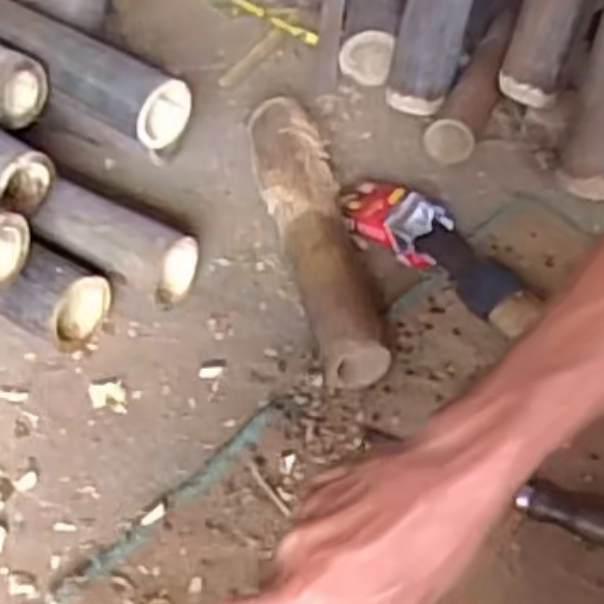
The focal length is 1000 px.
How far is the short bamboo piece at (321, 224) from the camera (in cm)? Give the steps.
Edge pixels: (268, 97), (368, 386)
Actual size ≈ 28.6 cm
Apparent size = sqrt((368 - 268)^2 + (386 - 97)^2) = 306 px
Depth = focal length * actual size / apparent size = 1000 * 28.6 / 306 = 93.5 cm
